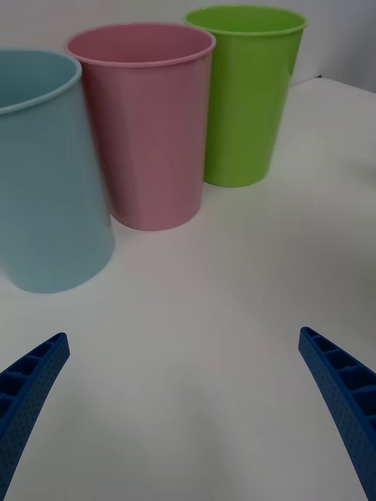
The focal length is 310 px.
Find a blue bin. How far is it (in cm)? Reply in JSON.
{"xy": [47, 181], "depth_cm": 27.6}
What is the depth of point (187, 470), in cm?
25.7
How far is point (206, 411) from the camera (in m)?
0.288
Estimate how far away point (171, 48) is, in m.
0.394
